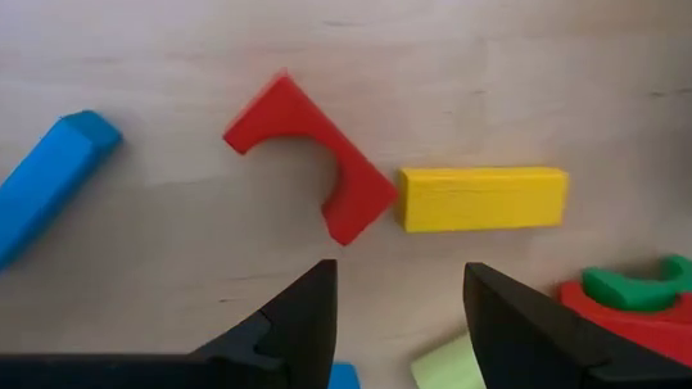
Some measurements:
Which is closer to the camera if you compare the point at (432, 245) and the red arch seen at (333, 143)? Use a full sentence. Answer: Of the two, the point at (432, 245) and the red arch seen at (333, 143), the one nearest the camera is the red arch seen at (333, 143).
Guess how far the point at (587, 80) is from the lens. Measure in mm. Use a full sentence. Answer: The distance from the camera to the point at (587, 80) is 184 mm.
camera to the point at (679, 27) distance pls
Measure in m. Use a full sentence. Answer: The point at (679, 27) has a depth from the camera of 0.184 m.
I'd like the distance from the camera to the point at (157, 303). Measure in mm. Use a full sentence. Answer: The camera sees the point at (157, 303) at a depth of 185 mm.
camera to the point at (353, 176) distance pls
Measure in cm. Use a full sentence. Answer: The distance from the camera to the point at (353, 176) is 14.9 cm.
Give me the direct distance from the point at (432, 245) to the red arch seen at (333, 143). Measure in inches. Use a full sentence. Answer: The real-world distance between the point at (432, 245) and the red arch seen at (333, 143) is approximately 3.3 in.
